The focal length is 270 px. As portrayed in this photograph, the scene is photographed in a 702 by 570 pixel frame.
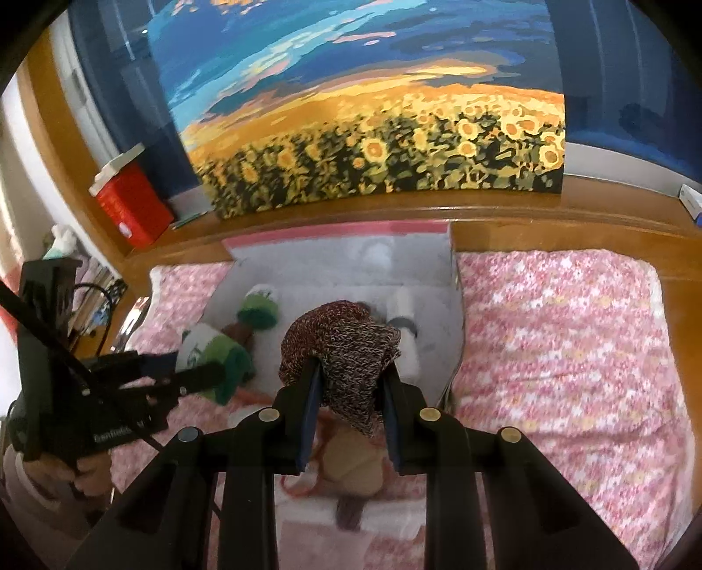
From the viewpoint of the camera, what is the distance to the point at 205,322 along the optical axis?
0.291m

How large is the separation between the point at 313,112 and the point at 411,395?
29.1 cm

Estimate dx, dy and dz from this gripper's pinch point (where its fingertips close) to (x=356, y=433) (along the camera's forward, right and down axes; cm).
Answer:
(5.2, 0.2, 6.7)

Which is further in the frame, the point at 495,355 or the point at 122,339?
the point at 122,339

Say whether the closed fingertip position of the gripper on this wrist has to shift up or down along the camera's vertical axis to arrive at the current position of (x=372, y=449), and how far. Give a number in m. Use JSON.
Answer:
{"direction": "down", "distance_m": 0.089}

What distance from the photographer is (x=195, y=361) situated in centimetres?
17.3

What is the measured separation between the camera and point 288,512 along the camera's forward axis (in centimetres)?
14.6

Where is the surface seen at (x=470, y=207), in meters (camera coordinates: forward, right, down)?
(0.252, 0.124, -0.090)

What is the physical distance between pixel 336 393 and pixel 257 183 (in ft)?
1.047

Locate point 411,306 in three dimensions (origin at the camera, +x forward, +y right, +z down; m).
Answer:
(0.250, 0.056, 0.012)

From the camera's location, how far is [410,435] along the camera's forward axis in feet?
0.238

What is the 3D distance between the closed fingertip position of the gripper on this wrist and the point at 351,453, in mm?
85

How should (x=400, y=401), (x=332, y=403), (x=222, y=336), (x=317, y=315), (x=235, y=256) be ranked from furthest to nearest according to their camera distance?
(x=235, y=256) → (x=222, y=336) → (x=317, y=315) → (x=332, y=403) → (x=400, y=401)

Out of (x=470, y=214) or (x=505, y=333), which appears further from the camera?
(x=470, y=214)

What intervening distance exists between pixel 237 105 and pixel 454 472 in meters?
0.381

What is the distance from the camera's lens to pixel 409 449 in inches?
2.68

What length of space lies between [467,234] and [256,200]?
283 mm

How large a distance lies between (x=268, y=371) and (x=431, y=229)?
0.216m

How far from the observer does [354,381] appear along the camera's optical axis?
0.105 meters

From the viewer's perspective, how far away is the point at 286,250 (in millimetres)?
306

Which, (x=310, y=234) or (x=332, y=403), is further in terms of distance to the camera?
(x=310, y=234)

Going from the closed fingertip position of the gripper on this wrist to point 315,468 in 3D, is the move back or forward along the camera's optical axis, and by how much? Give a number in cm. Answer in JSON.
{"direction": "forward", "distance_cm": 4.7}

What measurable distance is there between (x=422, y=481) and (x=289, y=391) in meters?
0.148

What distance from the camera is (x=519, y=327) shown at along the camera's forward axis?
0.736 feet

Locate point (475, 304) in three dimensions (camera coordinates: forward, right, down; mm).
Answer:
(262, 130, 11)

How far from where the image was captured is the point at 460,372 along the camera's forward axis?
21.5cm

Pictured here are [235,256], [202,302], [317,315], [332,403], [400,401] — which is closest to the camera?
[400,401]
